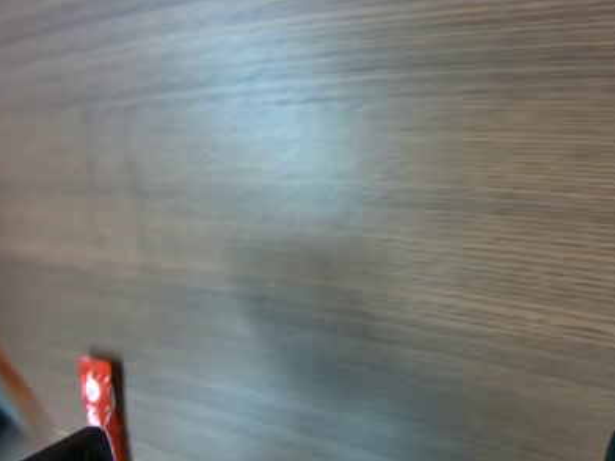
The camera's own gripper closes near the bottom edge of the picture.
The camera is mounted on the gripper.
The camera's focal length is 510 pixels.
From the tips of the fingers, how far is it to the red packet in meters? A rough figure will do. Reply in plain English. roughly 0.30 m
